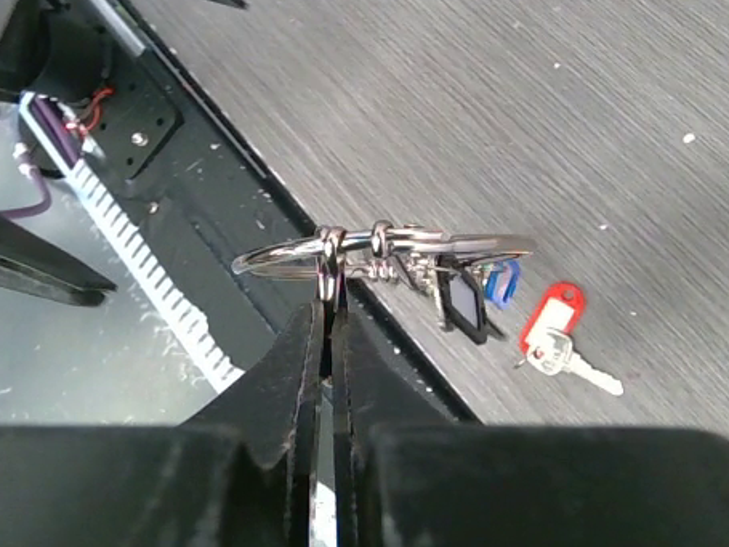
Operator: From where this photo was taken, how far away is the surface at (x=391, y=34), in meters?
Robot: Depth: 0.389 m.
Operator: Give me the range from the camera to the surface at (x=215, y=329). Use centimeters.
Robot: About 44.6 cm from the camera.
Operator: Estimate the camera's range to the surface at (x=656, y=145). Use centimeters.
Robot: 33.6 cm, roughly.
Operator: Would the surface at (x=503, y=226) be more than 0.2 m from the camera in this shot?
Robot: yes
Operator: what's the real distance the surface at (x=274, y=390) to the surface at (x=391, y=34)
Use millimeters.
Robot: Just about 344 mm.
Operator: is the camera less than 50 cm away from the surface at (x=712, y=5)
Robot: yes
